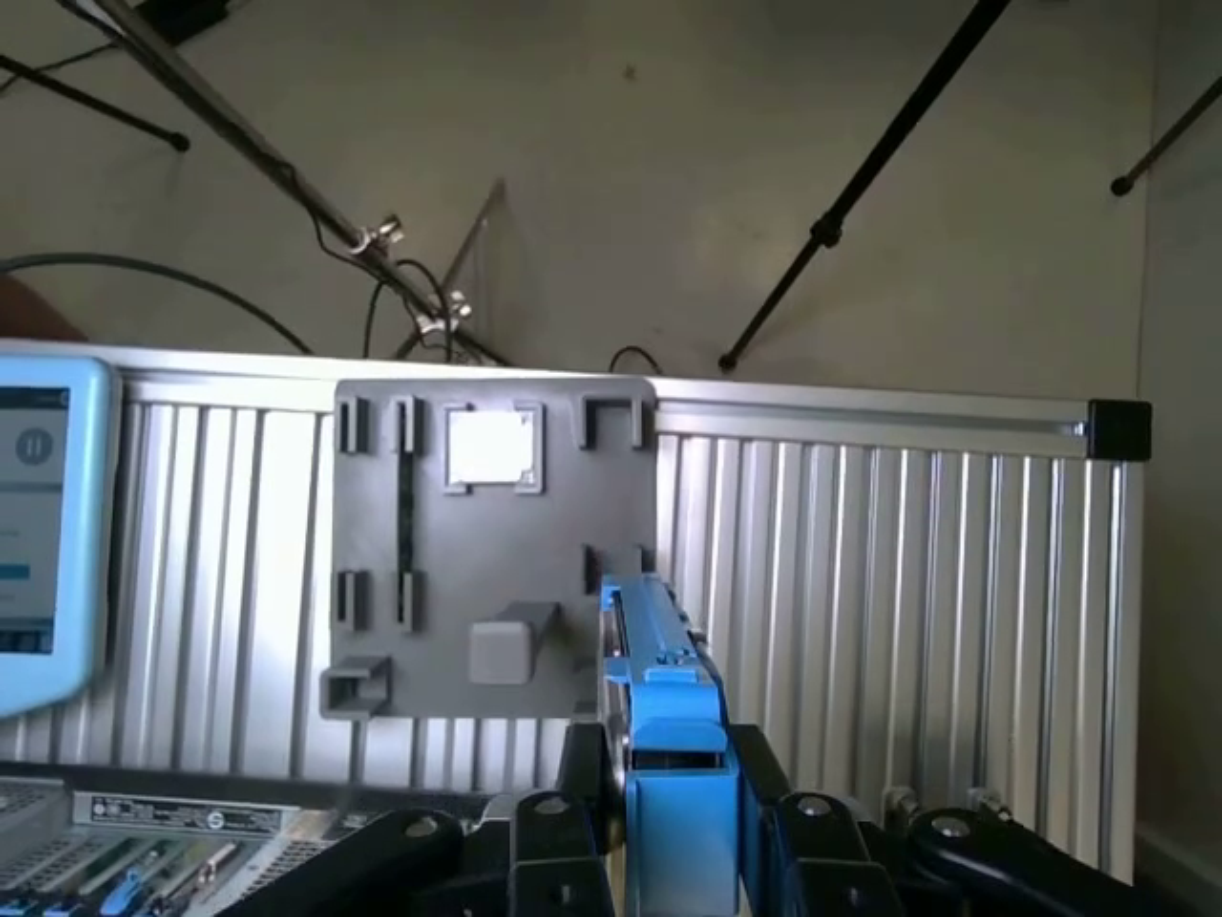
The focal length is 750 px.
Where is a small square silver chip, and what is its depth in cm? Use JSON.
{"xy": [487, 444], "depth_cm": 47.0}
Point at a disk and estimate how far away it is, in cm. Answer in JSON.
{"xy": [673, 734], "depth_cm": 11.8}
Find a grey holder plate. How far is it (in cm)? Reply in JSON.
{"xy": [491, 633], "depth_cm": 34.2}
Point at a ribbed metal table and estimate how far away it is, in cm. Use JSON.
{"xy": [896, 612], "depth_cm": 48.2}
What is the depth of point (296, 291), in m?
1.354
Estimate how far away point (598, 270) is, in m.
1.351
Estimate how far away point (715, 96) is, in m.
1.368
